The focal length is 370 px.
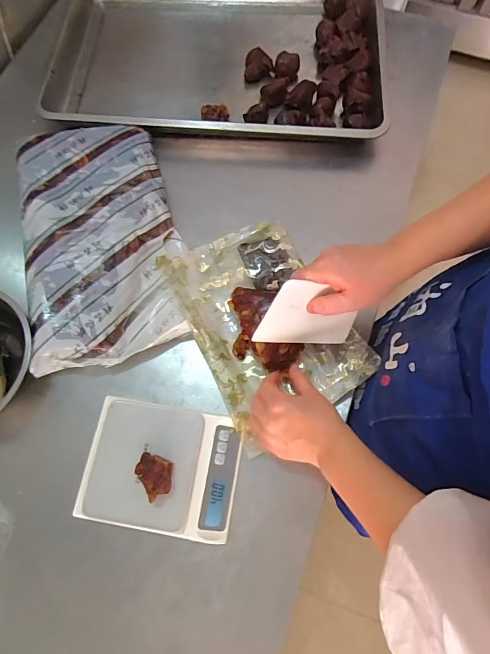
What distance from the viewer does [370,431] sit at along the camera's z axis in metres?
0.465

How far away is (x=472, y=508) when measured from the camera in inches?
10.79

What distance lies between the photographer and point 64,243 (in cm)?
52.1

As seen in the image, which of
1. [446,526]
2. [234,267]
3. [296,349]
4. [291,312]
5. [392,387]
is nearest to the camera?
[446,526]

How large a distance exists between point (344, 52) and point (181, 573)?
2.811 feet

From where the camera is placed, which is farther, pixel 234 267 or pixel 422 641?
pixel 234 267

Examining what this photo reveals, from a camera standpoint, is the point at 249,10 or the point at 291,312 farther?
the point at 249,10

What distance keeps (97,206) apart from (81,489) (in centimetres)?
38.4

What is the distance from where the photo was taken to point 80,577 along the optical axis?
1.478 feet

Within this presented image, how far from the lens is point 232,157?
662mm

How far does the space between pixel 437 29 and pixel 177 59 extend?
510 mm

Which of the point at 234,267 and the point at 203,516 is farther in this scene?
the point at 234,267

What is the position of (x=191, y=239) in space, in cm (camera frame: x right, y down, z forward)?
(-8.5, -13.6, 58.6)

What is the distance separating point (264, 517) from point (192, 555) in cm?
9.8

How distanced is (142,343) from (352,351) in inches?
11.50

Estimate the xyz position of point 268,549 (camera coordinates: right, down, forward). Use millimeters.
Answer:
(29, 274, 463)

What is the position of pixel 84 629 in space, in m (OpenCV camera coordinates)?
(-0.186, 0.351, 0.434)

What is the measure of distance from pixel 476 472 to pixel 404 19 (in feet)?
2.845

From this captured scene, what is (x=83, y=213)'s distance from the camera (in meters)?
0.544

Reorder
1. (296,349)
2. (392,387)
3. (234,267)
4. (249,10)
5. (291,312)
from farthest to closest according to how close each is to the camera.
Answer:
(249,10), (234,267), (296,349), (291,312), (392,387)

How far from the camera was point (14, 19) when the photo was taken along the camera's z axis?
0.718 meters

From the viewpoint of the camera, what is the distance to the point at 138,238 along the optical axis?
1.796 feet

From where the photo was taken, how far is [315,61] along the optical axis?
27.66 inches
